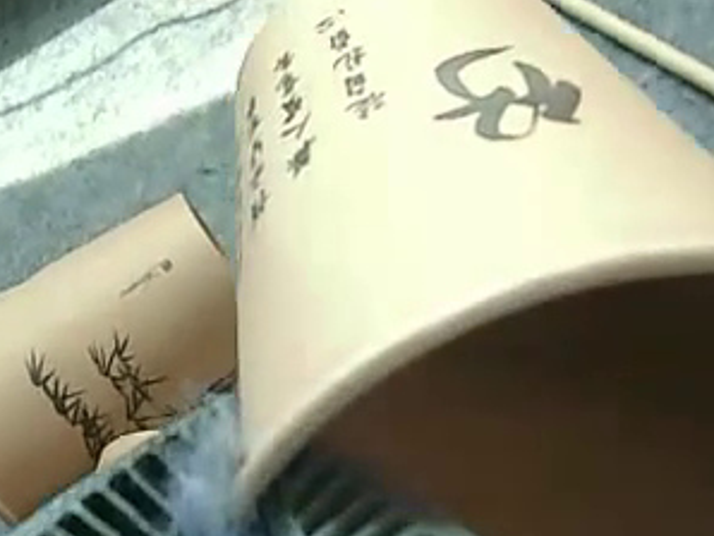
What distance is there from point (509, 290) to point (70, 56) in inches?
14.31

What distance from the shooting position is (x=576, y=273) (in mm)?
96

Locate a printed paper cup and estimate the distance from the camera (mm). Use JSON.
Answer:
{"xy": [513, 285], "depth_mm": 96}

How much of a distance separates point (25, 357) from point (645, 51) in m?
0.198

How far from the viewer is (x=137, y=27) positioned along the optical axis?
1.369 feet

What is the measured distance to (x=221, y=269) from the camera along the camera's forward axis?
29.2cm

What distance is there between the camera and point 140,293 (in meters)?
0.289

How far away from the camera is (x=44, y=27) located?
43.9cm

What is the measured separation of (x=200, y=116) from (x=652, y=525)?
266mm

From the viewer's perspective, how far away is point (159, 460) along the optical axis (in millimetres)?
120

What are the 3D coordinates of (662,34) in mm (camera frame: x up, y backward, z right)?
(69, -329, 90)

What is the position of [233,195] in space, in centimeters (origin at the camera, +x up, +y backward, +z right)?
(2.5, -36.4, -4.2)

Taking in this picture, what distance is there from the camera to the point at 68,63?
424mm

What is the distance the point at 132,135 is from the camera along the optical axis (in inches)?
15.49
